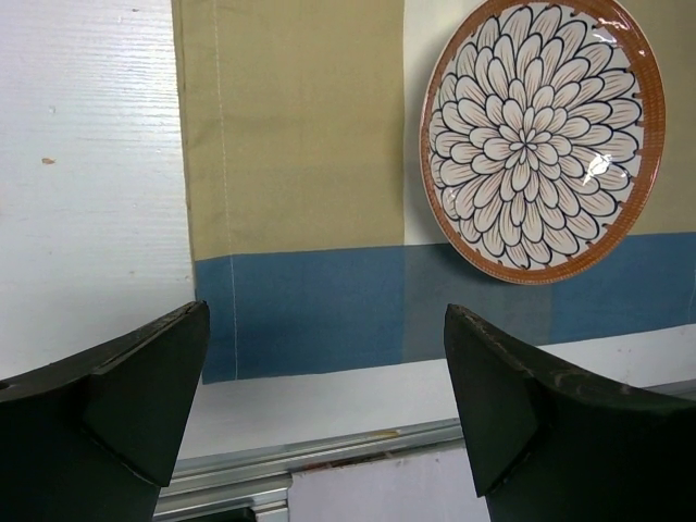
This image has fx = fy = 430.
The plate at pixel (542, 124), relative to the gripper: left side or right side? Right.
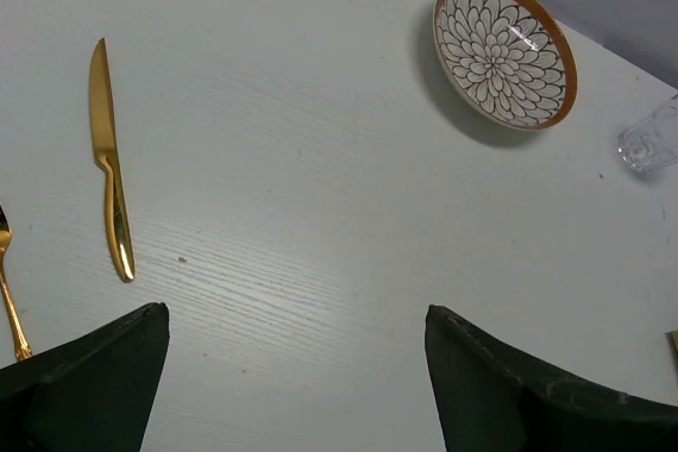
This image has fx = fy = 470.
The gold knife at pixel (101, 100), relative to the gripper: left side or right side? Left.
